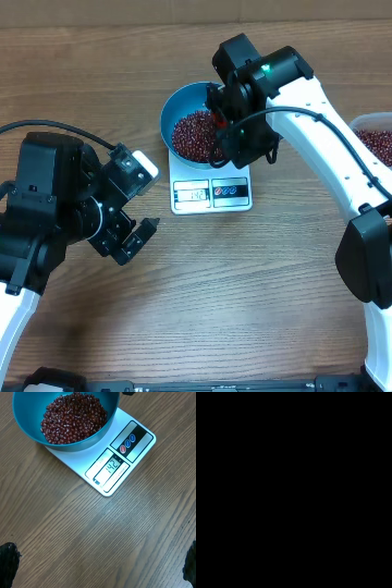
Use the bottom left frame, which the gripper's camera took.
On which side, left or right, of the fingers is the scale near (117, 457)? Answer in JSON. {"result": "right"}
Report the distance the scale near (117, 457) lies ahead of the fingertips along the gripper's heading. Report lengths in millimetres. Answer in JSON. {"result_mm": 252}
